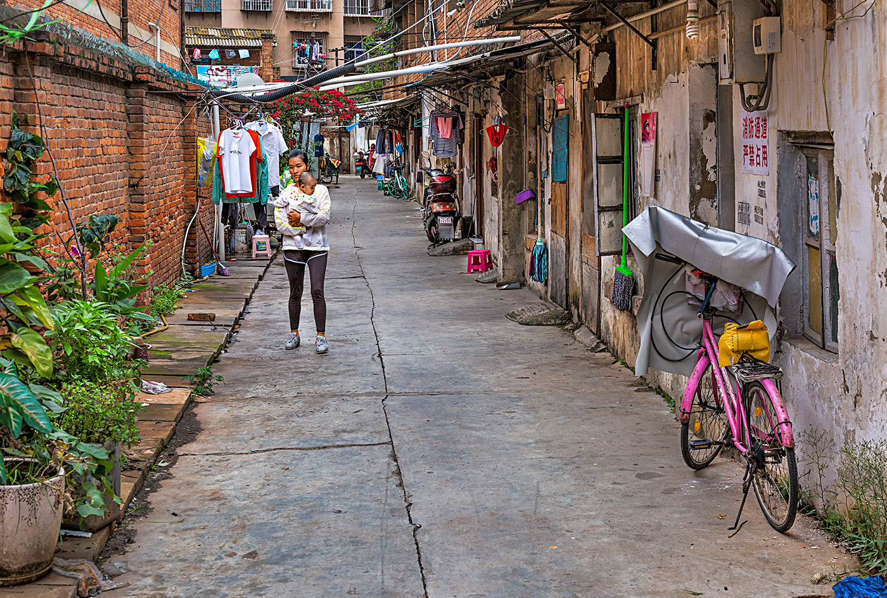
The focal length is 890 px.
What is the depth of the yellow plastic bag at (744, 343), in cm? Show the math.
Opposite edges: (718, 344), (769, 344)
Physical size ≈ 27.9 cm
Size in the image = 769 - 718 = 51 px
Depth = focal length * physical size / size in the image = 890 * 27.9 / 51 = 486.9 cm
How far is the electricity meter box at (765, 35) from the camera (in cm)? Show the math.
Opposite edges: (766, 16), (766, 54)
Physical size ≈ 21.3 cm
Size in the image = 54 - 16 = 38 px
Depth = focal length * physical size / size in the image = 890 * 21.3 / 38 = 498.9 cm
